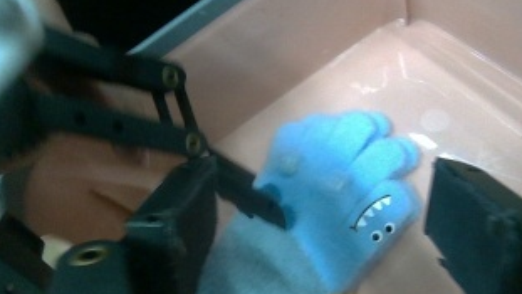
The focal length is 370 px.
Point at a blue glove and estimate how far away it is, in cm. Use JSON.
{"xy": [338, 165], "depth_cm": 19.4}
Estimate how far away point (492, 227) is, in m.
0.073
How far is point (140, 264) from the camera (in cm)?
7.1
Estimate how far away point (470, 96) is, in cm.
20.8
